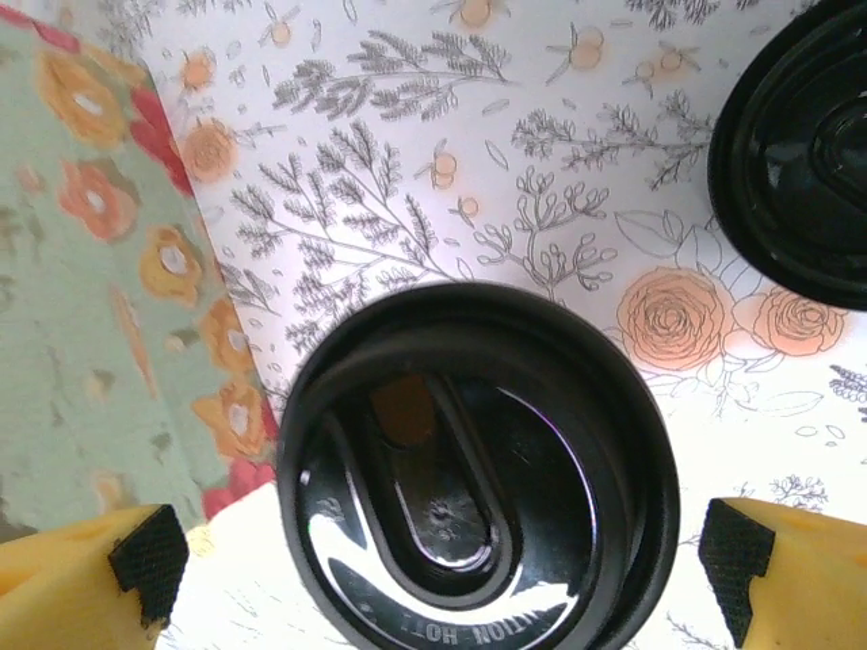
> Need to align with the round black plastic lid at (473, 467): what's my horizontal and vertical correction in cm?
Right: 0.6 centimeters; up: 0.2 centimeters
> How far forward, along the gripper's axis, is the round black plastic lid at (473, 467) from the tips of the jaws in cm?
1.3 centimeters
